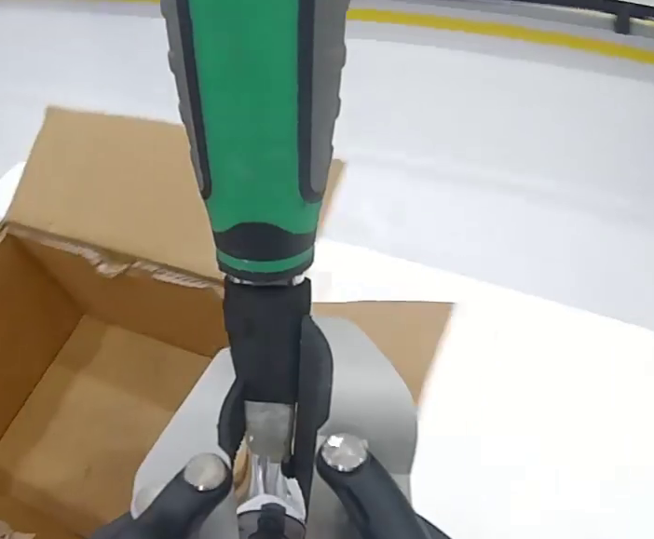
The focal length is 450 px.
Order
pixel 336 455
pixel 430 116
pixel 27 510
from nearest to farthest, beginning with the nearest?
pixel 336 455
pixel 27 510
pixel 430 116

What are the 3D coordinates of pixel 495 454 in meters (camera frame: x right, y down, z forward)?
(0.158, 0.181, 0.417)

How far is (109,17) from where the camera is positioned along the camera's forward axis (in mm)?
2202

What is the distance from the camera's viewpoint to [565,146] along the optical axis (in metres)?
1.58

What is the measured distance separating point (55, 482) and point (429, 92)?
174.5cm

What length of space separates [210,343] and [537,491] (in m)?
0.34

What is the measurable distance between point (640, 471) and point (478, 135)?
4.574ft

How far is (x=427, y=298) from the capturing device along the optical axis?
20.38 inches

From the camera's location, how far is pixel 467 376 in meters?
0.46

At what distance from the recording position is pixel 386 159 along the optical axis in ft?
5.19

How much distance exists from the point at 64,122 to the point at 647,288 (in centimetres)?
138.8

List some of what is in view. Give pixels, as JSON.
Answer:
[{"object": "green-handled driver", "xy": [250, 24]}]

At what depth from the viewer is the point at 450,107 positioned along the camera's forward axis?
172.1cm

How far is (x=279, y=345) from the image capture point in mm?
114

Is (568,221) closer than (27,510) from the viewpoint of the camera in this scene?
No

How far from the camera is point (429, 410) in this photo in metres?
0.44

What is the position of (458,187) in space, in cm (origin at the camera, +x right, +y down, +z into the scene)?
(40.6, -23.7, 149.0)

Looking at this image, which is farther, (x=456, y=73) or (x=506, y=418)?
(x=456, y=73)
